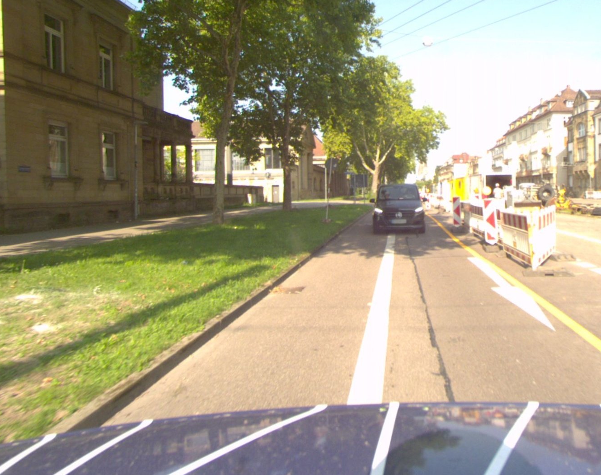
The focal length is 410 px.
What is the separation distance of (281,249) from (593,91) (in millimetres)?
60860

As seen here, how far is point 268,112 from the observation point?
93.0ft

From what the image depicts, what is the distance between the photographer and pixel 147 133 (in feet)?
71.6

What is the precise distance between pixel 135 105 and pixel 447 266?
17503mm

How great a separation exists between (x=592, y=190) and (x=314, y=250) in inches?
2124

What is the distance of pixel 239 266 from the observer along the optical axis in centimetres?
948

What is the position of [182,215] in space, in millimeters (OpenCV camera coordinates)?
(-6095, -1322, 24998)

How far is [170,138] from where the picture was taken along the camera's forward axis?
79.0 ft

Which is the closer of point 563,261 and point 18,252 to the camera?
point 563,261

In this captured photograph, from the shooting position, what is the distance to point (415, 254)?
34.6ft

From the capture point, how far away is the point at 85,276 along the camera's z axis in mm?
8325

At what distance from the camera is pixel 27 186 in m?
15.8

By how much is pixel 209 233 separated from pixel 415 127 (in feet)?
141

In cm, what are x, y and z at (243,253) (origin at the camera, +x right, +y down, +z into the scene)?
(-124, 37, 1083)

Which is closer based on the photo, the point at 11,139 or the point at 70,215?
the point at 11,139

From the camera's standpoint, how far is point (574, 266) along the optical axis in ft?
23.8

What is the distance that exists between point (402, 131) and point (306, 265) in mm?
52625

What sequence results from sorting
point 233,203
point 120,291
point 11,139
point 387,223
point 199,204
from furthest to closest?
1. point 233,203
2. point 199,204
3. point 11,139
4. point 387,223
5. point 120,291

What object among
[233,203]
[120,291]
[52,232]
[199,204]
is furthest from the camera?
[233,203]

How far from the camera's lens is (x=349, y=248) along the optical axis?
12333mm

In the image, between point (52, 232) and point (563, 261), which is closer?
point (563, 261)

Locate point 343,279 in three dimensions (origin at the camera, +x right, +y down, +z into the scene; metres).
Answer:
(0.94, 0.82, 8.26)

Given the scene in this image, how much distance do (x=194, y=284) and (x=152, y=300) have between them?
0.95 meters
